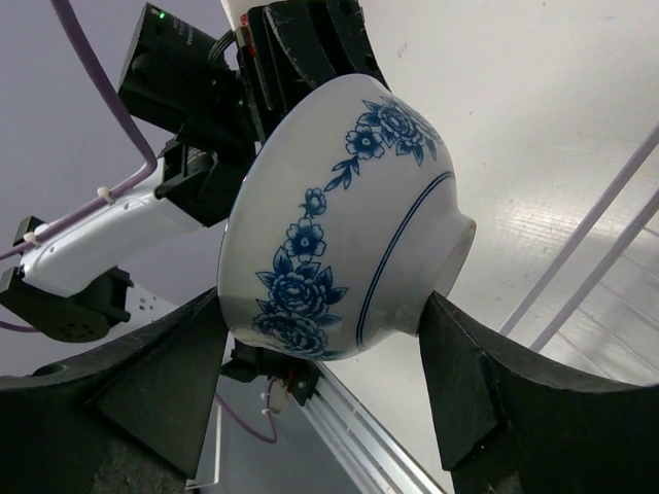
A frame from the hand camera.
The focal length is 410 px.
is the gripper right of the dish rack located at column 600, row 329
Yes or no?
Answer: no
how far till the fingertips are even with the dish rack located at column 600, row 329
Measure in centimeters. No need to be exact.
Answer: 9 cm
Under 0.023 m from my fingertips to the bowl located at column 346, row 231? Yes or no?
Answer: no
